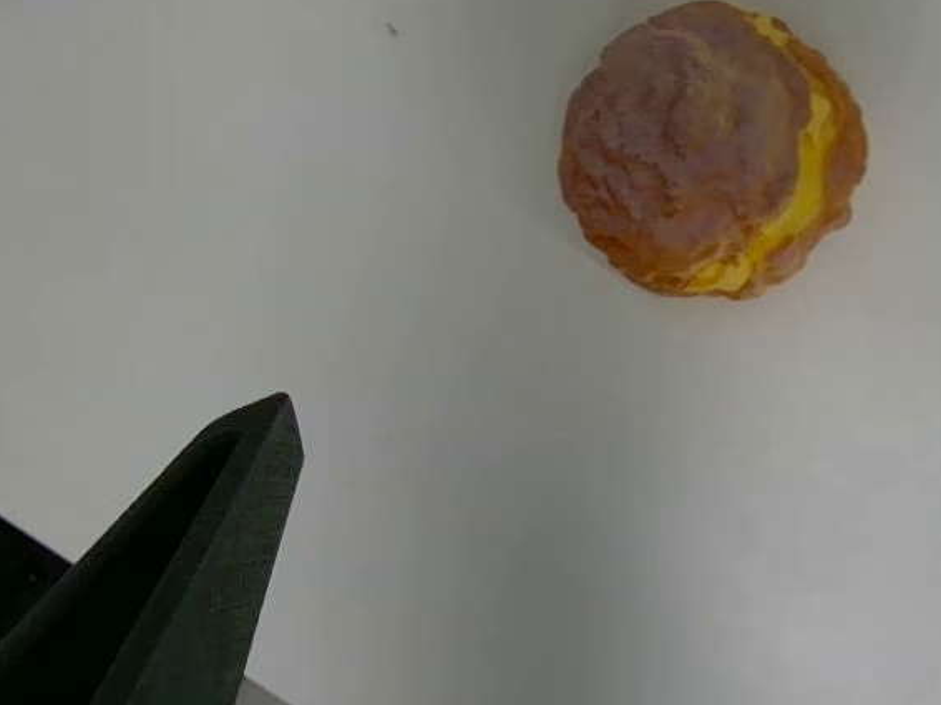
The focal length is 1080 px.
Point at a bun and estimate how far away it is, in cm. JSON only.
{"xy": [712, 150], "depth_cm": 25.1}
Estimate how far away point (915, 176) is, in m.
0.305
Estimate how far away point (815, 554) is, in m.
0.331
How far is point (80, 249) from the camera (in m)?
0.327
